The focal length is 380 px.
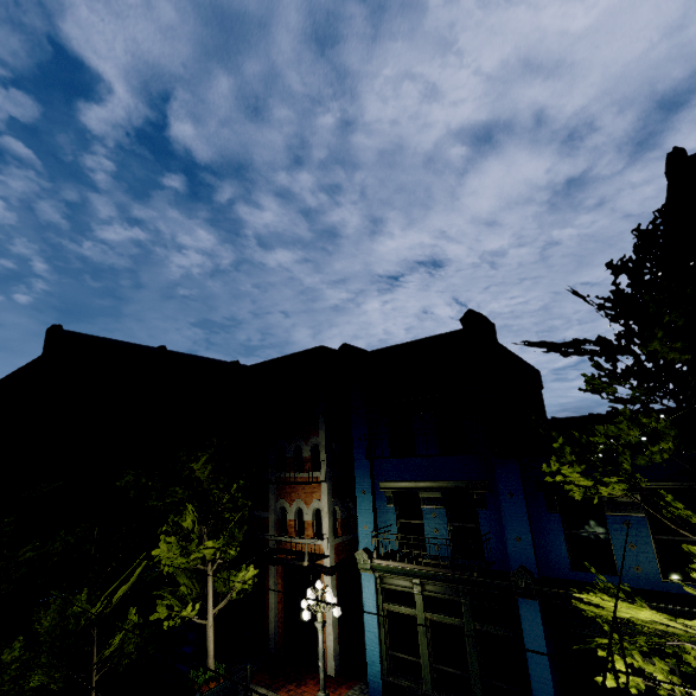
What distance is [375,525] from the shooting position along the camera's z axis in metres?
13.2

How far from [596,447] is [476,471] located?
16.0 feet

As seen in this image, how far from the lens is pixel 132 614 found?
34.8 feet

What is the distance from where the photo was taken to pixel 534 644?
9822 millimetres

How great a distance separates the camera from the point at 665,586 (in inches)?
349

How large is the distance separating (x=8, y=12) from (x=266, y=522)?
11966 centimetres

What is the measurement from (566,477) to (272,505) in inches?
509

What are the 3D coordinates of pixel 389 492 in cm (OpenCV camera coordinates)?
(139, 494, 1313)

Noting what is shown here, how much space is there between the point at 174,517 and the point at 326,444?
5991 millimetres

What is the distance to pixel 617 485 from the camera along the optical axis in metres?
6.25

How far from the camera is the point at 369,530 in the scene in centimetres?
1320

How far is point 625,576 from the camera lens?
929cm

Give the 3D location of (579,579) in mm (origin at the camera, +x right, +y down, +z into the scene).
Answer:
(5813, 5813, 9800)

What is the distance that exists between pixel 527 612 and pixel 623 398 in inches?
249

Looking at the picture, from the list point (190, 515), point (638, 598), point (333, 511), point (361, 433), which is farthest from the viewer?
point (333, 511)

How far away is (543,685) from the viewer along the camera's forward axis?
9553 mm

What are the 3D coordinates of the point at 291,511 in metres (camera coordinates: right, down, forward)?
(-2.44, 6.82, 15.89)

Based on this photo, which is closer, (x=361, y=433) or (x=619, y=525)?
(x=619, y=525)

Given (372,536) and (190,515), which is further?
(372,536)

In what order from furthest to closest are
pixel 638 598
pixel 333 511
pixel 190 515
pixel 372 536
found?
pixel 333 511, pixel 372 536, pixel 190 515, pixel 638 598

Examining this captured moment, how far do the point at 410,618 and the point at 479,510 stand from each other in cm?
419

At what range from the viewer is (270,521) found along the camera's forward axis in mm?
16256
